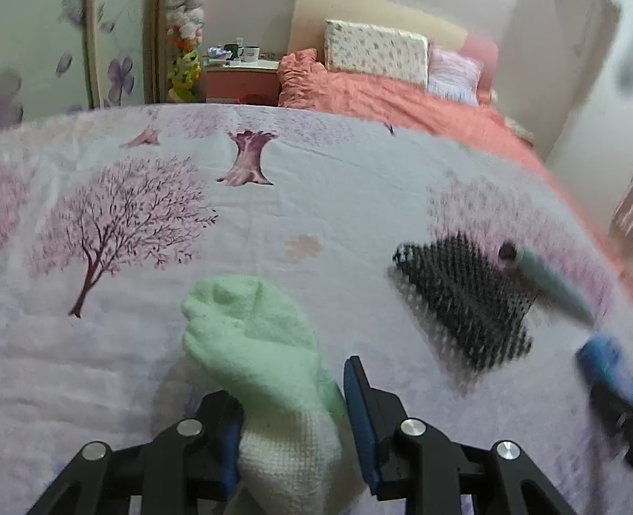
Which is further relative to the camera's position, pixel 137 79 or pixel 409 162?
pixel 137 79

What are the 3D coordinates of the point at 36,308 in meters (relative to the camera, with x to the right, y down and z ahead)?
(-0.141, 0.021, 0.115)

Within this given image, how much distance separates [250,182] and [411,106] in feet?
4.83

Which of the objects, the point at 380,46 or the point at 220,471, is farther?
the point at 380,46

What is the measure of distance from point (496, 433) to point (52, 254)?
0.26 metres

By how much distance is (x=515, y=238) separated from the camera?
0.800ft

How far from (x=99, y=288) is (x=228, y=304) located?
8.2cm

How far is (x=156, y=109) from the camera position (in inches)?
11.80

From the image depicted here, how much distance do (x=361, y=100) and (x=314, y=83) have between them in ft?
0.73

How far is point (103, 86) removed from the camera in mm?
1085

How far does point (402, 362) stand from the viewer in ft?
0.46

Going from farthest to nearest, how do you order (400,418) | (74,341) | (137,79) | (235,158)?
1. (137,79)
2. (235,158)
3. (74,341)
4. (400,418)

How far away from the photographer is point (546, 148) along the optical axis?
240.1cm

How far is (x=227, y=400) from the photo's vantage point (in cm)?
8.4

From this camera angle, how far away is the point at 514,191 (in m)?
0.32

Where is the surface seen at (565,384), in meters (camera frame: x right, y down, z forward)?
(0.158, 0.073, 0.145)

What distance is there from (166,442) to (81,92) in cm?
150.2

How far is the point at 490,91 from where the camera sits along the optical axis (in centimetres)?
193.9

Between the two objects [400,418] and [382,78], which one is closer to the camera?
[400,418]

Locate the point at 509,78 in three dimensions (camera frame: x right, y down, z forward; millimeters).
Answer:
(1537, -1469, 1942)

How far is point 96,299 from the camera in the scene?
0.13m

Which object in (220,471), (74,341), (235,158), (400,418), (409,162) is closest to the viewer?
(220,471)

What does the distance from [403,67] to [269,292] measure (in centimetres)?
202.3
